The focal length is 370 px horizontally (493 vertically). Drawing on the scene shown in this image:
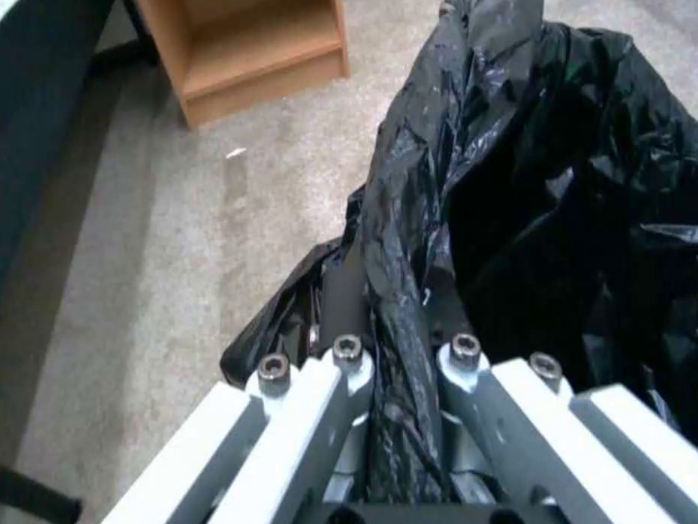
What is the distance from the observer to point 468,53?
12.8 cm

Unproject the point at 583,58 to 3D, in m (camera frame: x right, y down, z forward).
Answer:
(0.099, -0.065, 0.154)

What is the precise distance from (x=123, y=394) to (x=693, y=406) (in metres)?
0.625

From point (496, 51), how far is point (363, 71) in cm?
81.8

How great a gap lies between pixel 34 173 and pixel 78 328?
0.224 metres

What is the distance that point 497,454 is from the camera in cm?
8.2

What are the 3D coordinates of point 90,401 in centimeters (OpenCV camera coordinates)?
(-38.5, 15.6, 54.0)

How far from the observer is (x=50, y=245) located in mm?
737

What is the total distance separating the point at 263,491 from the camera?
0.062m

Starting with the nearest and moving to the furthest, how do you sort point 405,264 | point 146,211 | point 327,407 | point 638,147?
point 327,407, point 405,264, point 638,147, point 146,211

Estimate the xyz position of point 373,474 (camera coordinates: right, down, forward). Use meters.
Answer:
(0.006, 0.039, 0.089)

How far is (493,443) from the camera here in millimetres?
83

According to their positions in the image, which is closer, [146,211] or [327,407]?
[327,407]

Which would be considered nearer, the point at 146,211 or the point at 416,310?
the point at 416,310

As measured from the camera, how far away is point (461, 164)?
0.419 ft

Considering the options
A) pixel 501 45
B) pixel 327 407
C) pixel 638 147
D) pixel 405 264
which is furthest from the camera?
pixel 638 147

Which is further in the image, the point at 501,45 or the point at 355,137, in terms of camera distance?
the point at 355,137

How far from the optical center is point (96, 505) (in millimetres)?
462

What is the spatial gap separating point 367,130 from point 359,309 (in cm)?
70.1

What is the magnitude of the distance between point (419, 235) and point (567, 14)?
102.0 cm

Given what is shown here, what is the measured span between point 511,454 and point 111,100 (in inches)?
48.28

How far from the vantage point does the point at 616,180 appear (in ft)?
0.582

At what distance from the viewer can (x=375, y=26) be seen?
1001mm
